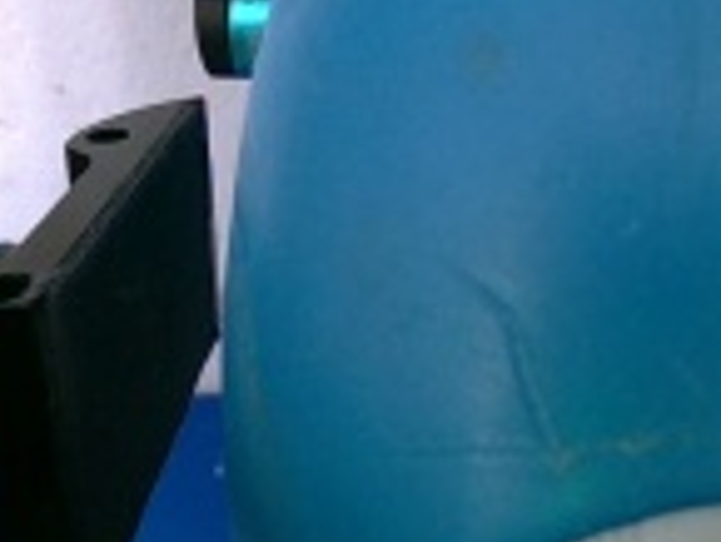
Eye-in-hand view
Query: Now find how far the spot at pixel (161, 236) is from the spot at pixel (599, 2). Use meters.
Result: 0.055 meters
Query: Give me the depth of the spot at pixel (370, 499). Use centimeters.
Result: 6.4 centimeters
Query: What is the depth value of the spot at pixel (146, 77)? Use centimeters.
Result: 28.5 centimeters
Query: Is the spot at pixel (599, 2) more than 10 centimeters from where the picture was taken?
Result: no
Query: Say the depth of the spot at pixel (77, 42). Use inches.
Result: 11.1 inches
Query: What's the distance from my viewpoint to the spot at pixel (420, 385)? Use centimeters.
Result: 6.3 centimeters
